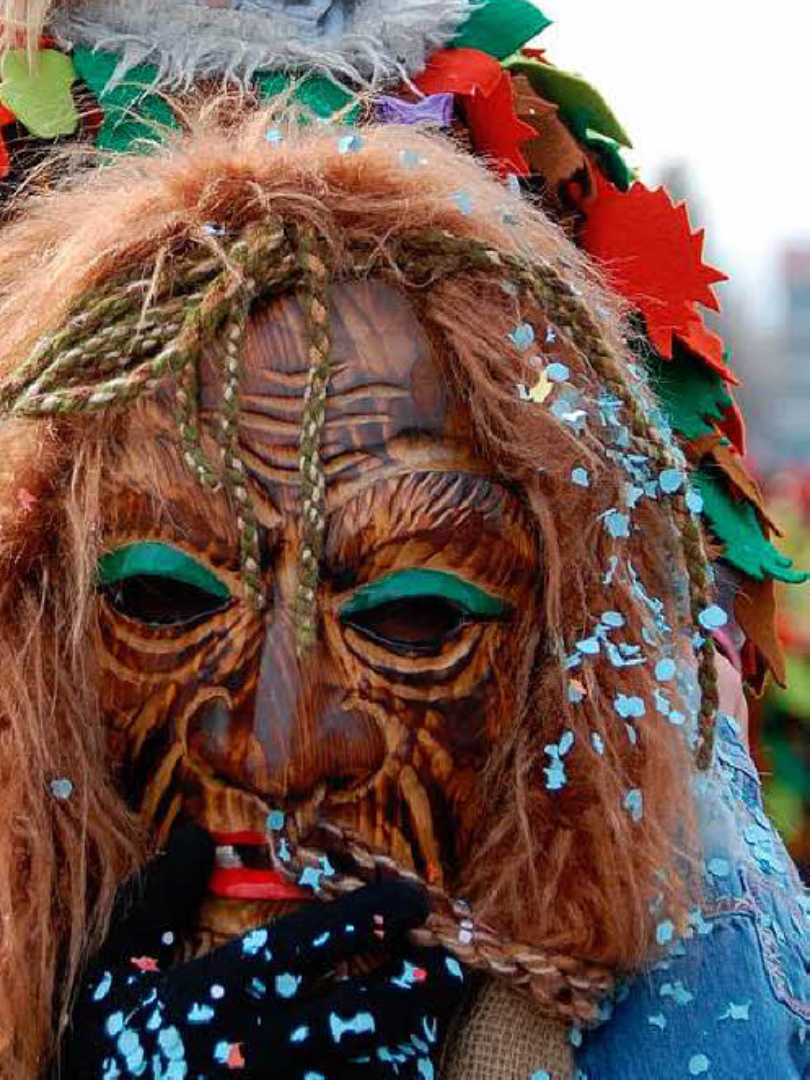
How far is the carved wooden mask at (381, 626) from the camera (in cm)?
160.9
